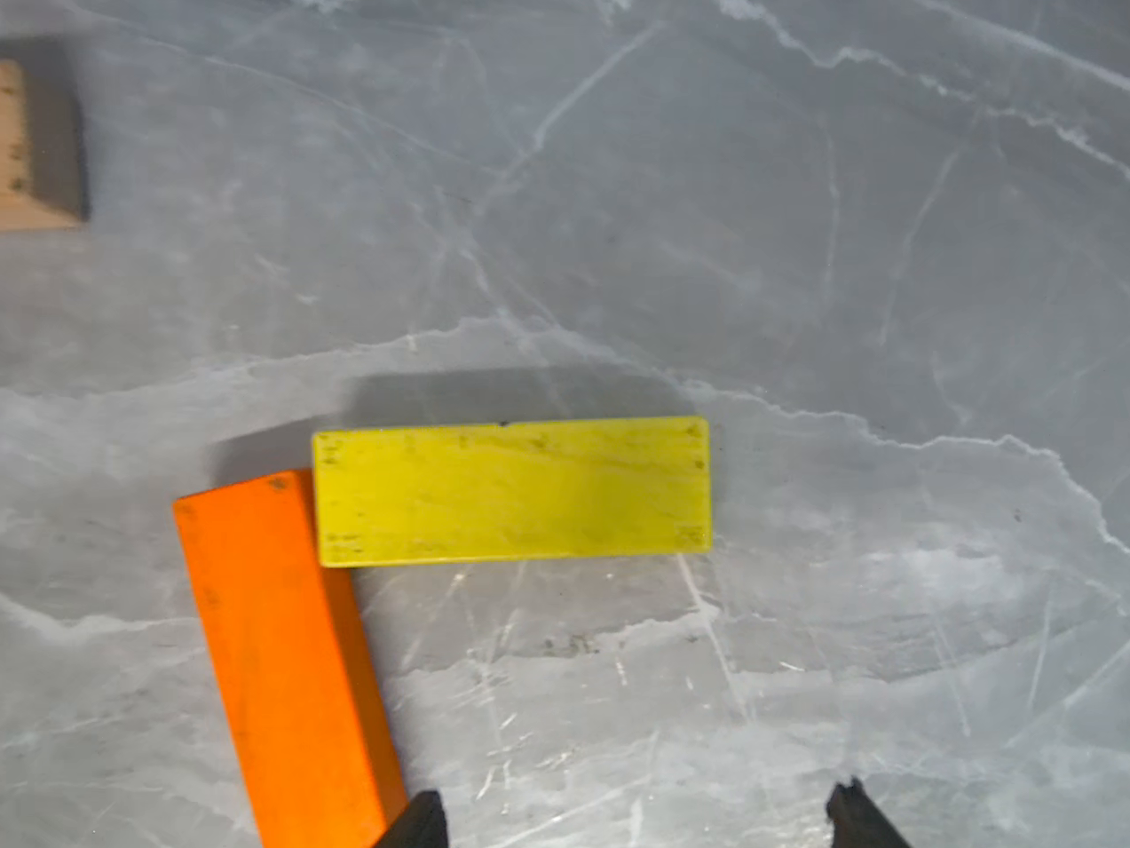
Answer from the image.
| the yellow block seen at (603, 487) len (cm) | 8.9 |
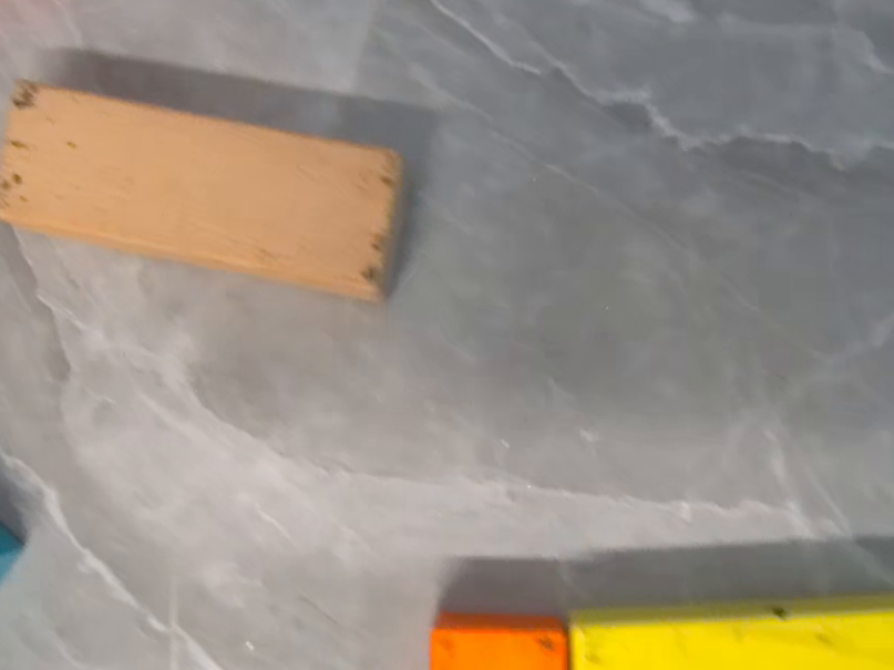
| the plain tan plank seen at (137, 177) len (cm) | 9.2 |
